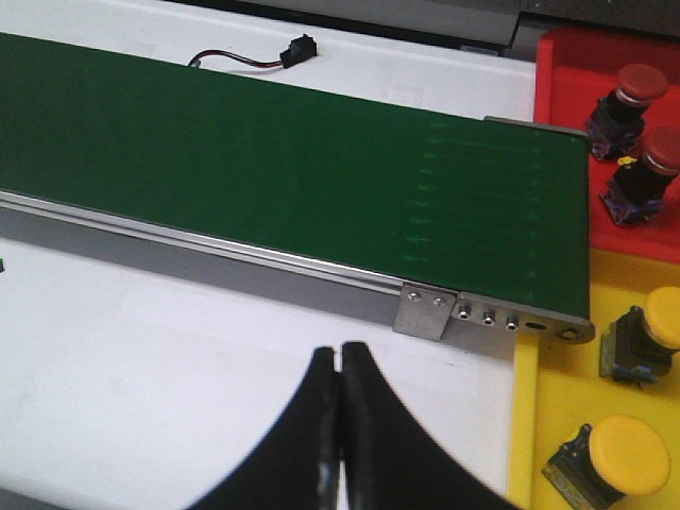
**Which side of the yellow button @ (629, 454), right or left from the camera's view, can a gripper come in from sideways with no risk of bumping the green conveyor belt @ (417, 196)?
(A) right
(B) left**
A

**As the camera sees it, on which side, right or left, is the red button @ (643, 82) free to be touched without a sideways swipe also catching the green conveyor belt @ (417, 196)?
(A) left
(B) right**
B

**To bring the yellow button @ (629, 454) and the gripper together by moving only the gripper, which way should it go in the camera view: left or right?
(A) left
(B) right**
B

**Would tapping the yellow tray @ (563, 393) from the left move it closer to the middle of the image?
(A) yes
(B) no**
B

